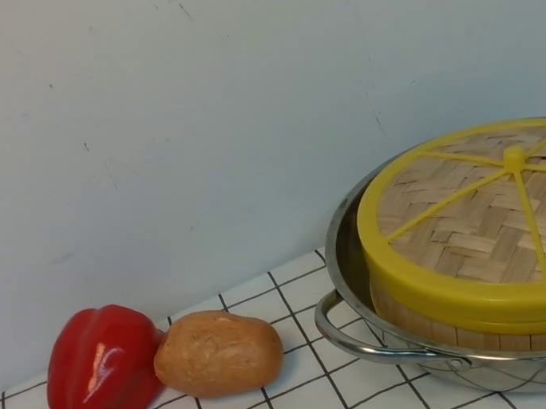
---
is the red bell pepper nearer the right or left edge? Left
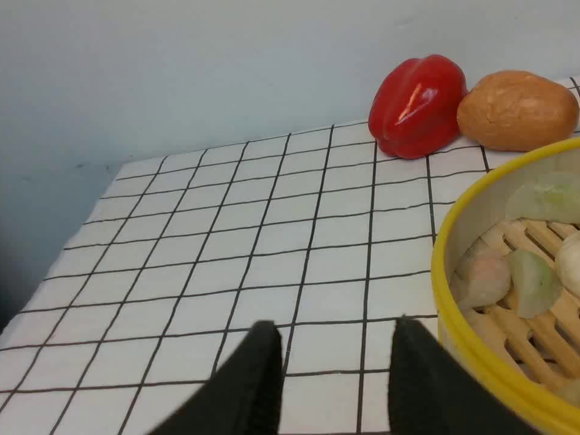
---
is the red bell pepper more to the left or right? Right
